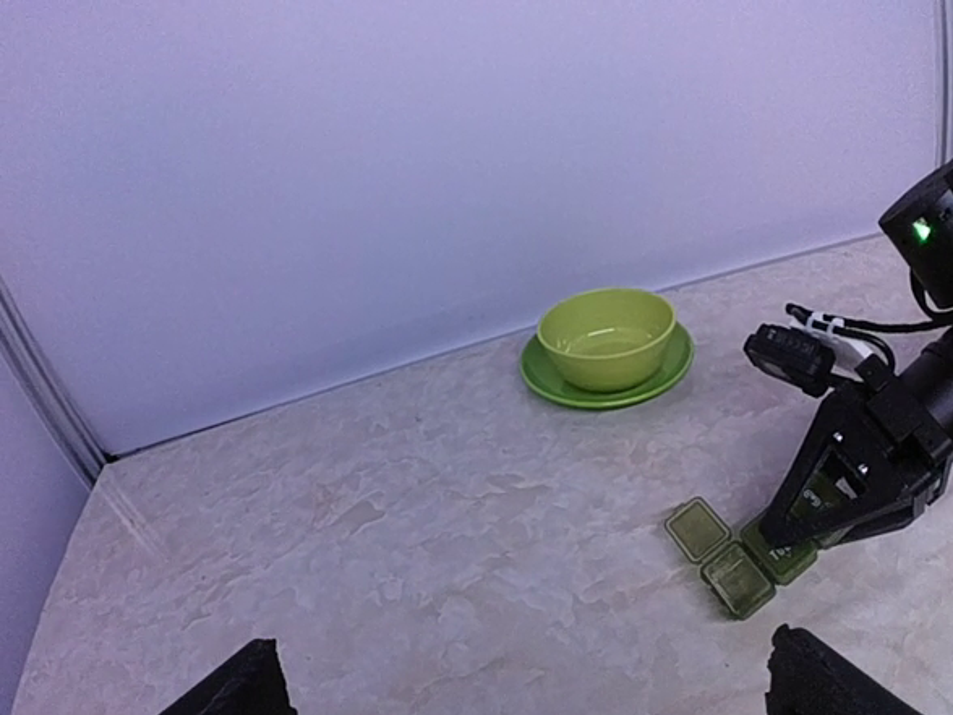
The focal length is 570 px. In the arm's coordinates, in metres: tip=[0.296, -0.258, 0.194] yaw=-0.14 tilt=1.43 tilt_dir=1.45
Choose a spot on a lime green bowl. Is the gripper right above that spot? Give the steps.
Lime green bowl: at (603, 336)
Spot straight below the gripper: below the image
Error right in the image ≈ 0.052 m
Error up in the image ≈ 0.392 m
Image right, in the arm's axes = (cos(yaw), sin(yaw)) = (cos(-0.14), sin(-0.14)) = (0.990, -0.140)
Image up, in the arm's axes = (-sin(yaw), cos(yaw)) = (0.140, 0.990)
Move = error right * image right + error up * image up = 0.052 * (0.990, -0.140) + 0.392 * (0.140, 0.990) = (0.106, 0.381) m
Goal = tip + move = (0.296, -0.258) + (0.106, 0.381) = (0.402, 0.123) m
Distance to move = sqrt(0.106^2 + 0.381^2) = 0.395 m
Lined up (within 0.02 m)? 0.395 >= 0.02, so no
